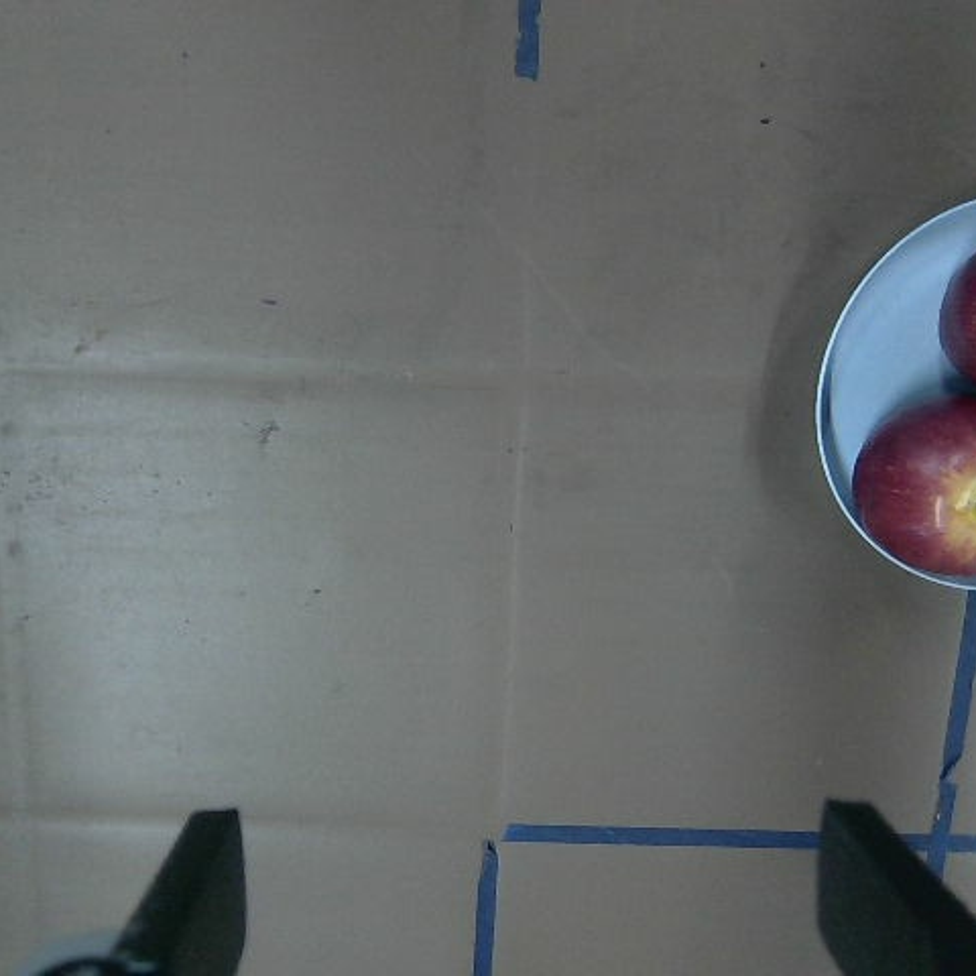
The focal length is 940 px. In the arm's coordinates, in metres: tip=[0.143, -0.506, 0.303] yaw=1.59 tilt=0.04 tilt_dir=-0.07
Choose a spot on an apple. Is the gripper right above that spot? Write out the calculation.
Apple: at (960, 476)
Spot straight below the gripper: (485, 522)
Gap right in the image ≈ 0.196 m
Gap up in the image ≈ 0.028 m
Image right, in the arm's axes = (cos(yaw), sin(yaw)) = (cos(1.59), sin(1.59)) = (-0.019, 1.000)
Image up, in the arm's axes = (-sin(yaw), cos(yaw)) = (-1.000, -0.019)
Move = gap right × image right + gap up × image up = 0.196 × (-0.019, 1.000) + 0.028 × (-1.000, -0.019) = (-0.032, 0.195) m
New position = tip + move = (0.143, -0.506) + (-0.032, 0.195) = (0.111, -0.311) m
Distance to move = √((-0.032)² + 0.195²) = 0.198 m
Lined up (within 0.02 m)? 0.198 ≥ 0.02, so no
